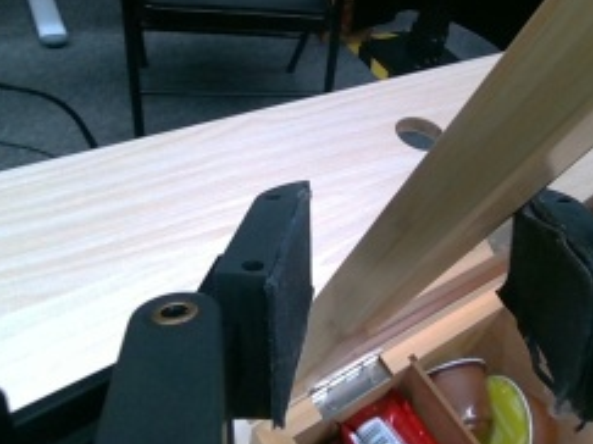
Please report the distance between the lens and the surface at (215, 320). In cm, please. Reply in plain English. Somewhere near 7.0 centimeters.
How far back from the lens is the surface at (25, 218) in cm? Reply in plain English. The camera is 37.3 centimeters from the surface at (25, 218).
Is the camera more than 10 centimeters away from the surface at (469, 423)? yes
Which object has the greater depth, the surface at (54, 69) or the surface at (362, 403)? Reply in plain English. the surface at (54, 69)
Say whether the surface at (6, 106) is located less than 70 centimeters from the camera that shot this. no
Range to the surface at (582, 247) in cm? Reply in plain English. 7.5 centimeters from the camera.
